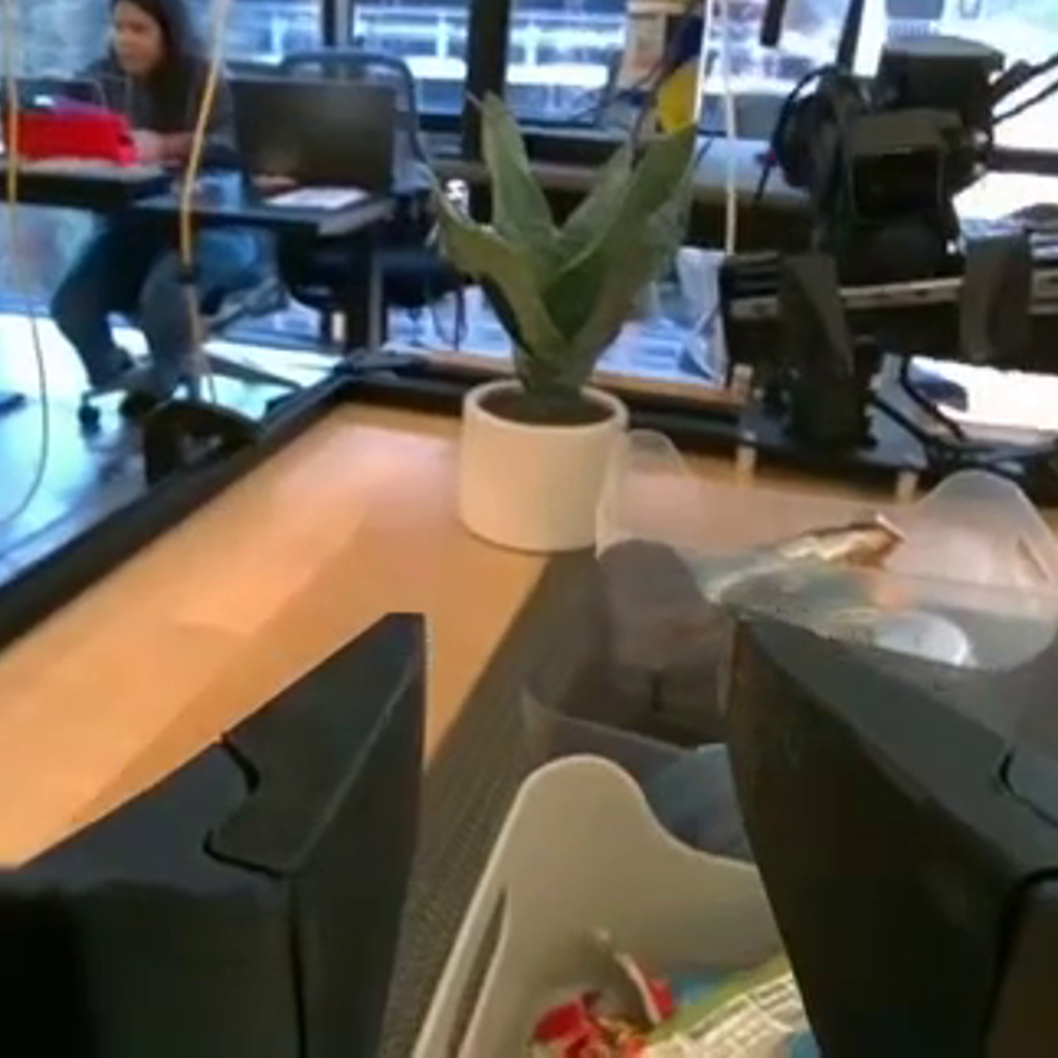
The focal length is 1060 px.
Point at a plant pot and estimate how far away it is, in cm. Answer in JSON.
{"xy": [535, 466], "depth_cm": 58.9}
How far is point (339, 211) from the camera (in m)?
2.25
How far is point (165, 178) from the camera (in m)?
2.28
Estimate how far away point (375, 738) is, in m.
0.08
